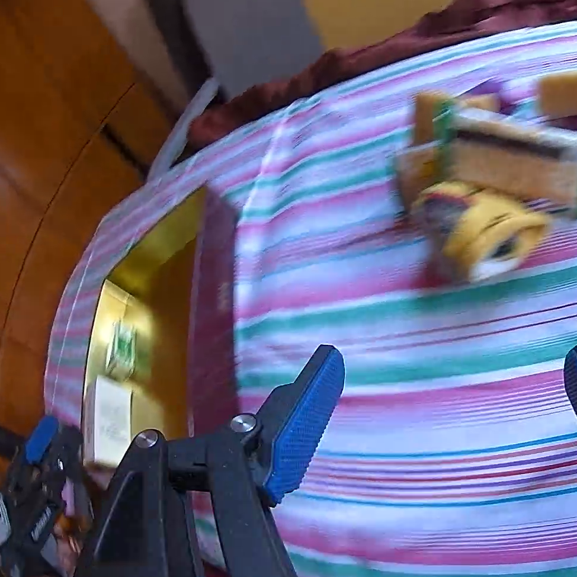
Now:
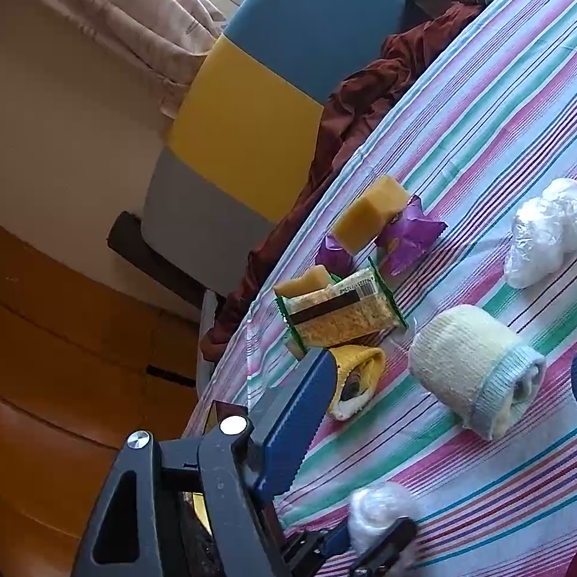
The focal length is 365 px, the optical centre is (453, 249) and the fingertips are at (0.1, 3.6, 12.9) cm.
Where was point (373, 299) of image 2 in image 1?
[574, 170]
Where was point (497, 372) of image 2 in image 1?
out of view
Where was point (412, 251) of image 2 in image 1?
out of view
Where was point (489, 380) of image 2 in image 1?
out of view
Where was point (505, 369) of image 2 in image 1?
out of view
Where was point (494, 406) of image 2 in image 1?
out of view
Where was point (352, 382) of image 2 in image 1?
[507, 243]
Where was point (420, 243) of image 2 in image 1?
out of view
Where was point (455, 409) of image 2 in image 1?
out of view
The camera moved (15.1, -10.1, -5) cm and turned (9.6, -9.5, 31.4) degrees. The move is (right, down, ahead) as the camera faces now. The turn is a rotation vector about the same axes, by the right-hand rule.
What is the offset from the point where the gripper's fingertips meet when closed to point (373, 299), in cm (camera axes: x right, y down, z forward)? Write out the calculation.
In image 1: (574, 170)
Lens distortion: small
With the camera's turn undone = (574, 170) rotated by (-9.6, 9.5, -31.4) degrees = (591, 158)
Shift in x = 591 − 373 = 218 px
Pixels from centre = 591 − 453 = 138 px
Depth = (focal length × move right − pixels from centre × move ahead) ÷ shift = (365 × 15.1 − 138 × (-5)) ÷ 218 = (5511.5 − (-690)) ÷ 218 = 6201.5 ÷ 218 = 28.4 cm
Right of the camera ≈ -6.4 cm
Down from the camera ≈ 4.0 cm
From the fingertips = (right, down, depth) − fingertips = (-6.4, 4.0, 28.4) − (0.1, 3.6, 12.9) = (-6.5, 0.4, 15.5) cm
Would closing now pinch that exact spot? no
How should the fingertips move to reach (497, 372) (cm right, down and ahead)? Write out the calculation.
In image 1: out of view, so can't triangulate
Depth by eye ≈ 16.5 cm
Right of the camera ≈ 2.1 cm
Down from the camera ≈ 5.8 cm
From the fingertips = (right, down, depth) − fingertips = (2.1, 5.8, 16.5) − (0.1, 3.6, 12.9) = (2.0, 2.2, 3.6) cm
Would closing now pinch that exact spot? no
